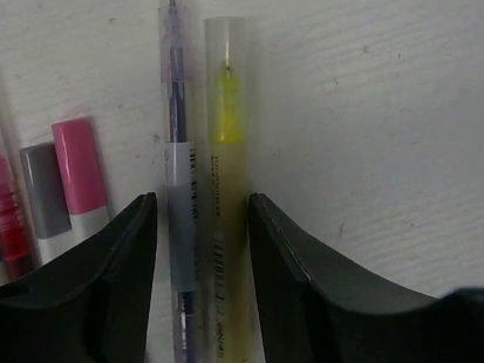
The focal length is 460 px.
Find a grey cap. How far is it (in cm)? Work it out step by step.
Pixel: (46, 190)
Opposite edges: (36, 145), (54, 236)
Apparent size = sqrt((54 - 36)**2 + (236 - 145)**2) = 93 px
Real size ~ 3.1 cm
Depth = focal length * real size / apparent size = 460 * 3.1 / 93 = 15.3 cm
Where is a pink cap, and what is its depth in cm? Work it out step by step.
Pixel: (77, 163)
Opposite edges: (70, 119), (88, 211)
Apparent size = sqrt((88 - 70)**2 + (211 - 119)**2) = 94 px
Real size ~ 3.1 cm
Depth = focal length * real size / apparent size = 460 * 3.1 / 94 = 15.2 cm
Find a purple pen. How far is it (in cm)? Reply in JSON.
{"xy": [176, 137], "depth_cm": 15.0}
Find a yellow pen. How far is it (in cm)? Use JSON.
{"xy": [226, 137], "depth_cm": 14.6}
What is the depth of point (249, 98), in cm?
15.0
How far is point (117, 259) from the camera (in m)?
0.089
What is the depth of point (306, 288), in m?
0.075
